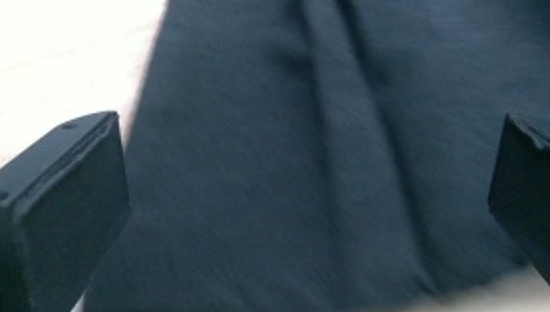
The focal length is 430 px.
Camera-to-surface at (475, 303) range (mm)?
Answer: 124
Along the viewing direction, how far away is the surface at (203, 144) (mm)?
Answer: 144
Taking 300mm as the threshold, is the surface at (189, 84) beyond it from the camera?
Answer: No.
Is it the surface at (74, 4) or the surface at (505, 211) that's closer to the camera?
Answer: surface at (505, 211)
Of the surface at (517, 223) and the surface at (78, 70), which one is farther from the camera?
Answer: surface at (78, 70)
